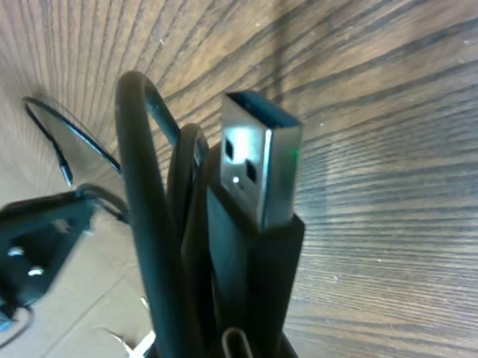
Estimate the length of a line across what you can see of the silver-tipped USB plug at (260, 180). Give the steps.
True span ≈ 2.8 cm
Edge pixels: (259, 229), (262, 96)
Apparent span = sqrt((262 - 259)^2 + (229 - 96)^2) = 133 px
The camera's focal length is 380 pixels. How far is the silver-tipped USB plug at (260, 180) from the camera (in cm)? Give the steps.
Distance from the camera = focal length * true span / apparent span = 380 * 2.8 / 133 = 8.0 cm
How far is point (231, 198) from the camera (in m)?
0.089
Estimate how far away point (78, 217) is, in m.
0.293
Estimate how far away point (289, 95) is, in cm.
13.2
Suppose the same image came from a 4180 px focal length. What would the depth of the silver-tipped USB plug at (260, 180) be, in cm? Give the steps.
Distance from the camera = focal length * true span / apparent span = 4180 * 2.8 / 133 = 88.0 cm
